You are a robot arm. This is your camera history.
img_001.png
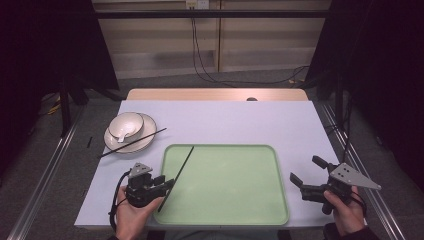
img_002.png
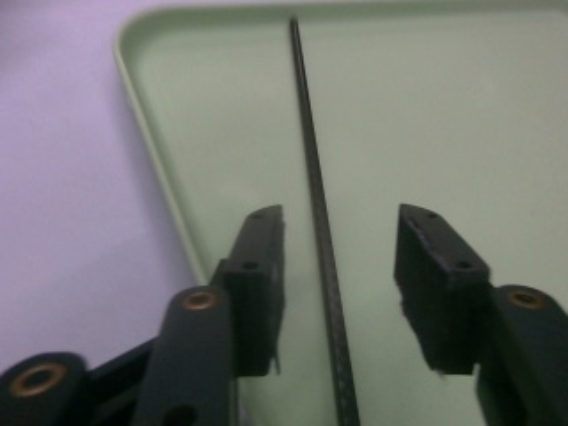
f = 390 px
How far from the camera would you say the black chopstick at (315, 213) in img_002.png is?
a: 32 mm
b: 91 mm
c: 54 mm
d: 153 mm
d

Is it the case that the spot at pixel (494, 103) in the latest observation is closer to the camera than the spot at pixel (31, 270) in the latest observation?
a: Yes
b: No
b

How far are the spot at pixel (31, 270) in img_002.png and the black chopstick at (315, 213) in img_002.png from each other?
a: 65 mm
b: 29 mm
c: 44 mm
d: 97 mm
d

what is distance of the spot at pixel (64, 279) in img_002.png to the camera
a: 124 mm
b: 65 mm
a

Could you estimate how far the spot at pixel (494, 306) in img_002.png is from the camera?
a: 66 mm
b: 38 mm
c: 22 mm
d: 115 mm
a

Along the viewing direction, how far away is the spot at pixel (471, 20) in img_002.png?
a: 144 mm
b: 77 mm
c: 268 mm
c

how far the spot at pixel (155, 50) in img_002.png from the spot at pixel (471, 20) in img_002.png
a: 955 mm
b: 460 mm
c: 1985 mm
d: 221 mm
d

